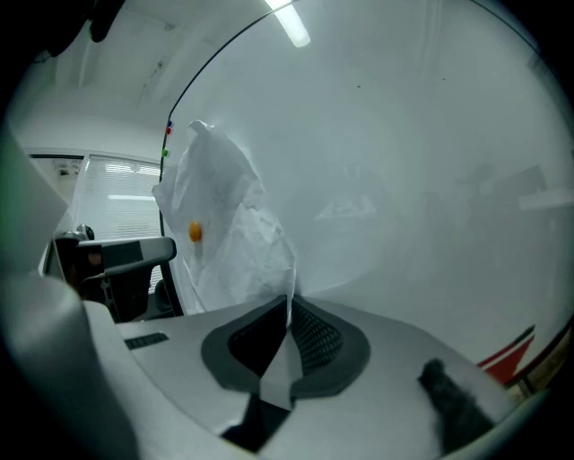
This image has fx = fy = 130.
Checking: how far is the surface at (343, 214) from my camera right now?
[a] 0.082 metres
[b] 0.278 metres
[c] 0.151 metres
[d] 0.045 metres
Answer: [a]
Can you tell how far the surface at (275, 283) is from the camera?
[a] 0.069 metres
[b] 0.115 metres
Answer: [b]
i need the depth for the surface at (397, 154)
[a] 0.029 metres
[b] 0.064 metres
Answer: [b]
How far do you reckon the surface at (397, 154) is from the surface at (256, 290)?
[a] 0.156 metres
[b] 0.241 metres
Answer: [a]
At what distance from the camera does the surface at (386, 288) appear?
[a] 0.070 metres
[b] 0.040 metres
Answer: [a]
